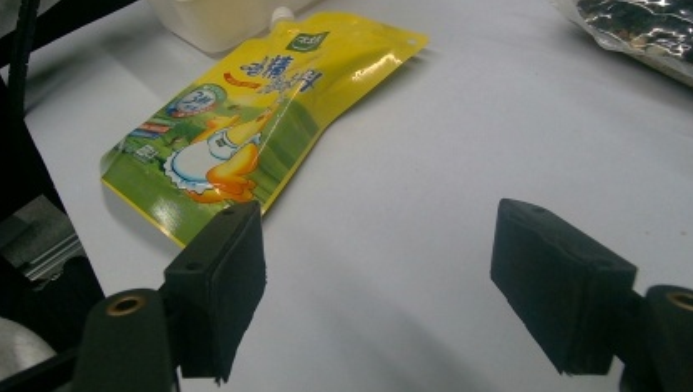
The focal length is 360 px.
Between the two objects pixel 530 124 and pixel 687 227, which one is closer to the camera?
pixel 687 227

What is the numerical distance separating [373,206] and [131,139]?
0.159 metres

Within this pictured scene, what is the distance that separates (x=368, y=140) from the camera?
0.679 feet

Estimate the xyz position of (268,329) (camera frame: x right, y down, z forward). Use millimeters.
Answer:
(-32, 55, 149)

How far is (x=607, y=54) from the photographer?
0.212 meters

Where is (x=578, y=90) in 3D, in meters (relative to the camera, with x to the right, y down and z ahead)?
(0.127, -0.058, 0.197)

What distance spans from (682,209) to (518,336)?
0.087 meters

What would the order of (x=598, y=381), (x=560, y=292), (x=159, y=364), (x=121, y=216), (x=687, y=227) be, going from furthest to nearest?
(x=121, y=216) > (x=687, y=227) > (x=598, y=381) > (x=560, y=292) > (x=159, y=364)

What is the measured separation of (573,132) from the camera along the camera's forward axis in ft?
0.589

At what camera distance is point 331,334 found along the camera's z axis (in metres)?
0.142

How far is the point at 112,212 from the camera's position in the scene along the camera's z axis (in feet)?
0.711

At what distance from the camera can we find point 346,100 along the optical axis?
22.0cm

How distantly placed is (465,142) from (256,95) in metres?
0.135

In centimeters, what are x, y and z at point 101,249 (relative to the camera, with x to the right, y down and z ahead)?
(-13.6, 3.0, 19.9)

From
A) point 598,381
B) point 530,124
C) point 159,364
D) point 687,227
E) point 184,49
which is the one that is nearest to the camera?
point 159,364

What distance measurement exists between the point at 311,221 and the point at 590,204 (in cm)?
12.4

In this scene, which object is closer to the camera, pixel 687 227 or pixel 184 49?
pixel 687 227

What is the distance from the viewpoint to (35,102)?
0.338 m

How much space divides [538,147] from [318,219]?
4.50 inches

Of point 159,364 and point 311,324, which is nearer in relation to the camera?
point 159,364

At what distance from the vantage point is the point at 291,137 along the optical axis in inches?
7.81

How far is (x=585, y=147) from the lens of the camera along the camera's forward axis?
172mm

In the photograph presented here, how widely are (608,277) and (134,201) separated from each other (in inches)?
7.87
